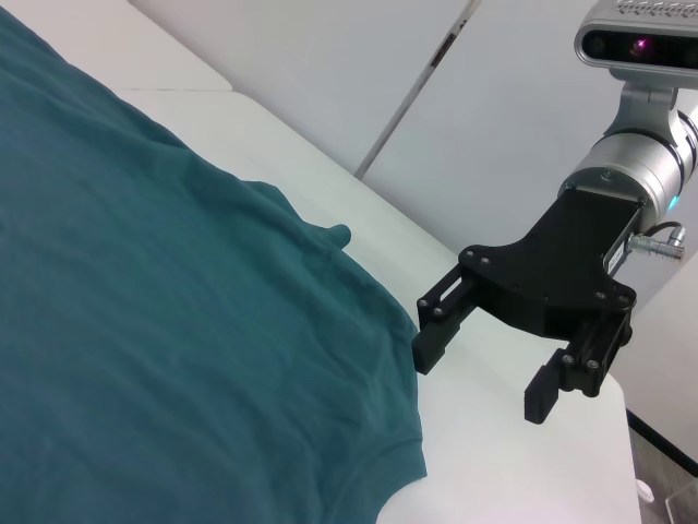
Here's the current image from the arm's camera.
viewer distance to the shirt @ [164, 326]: 379 mm
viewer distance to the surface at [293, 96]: 819 mm
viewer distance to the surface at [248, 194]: 524 mm
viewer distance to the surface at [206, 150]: 617 mm
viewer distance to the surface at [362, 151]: 798 mm
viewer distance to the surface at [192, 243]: 468 mm
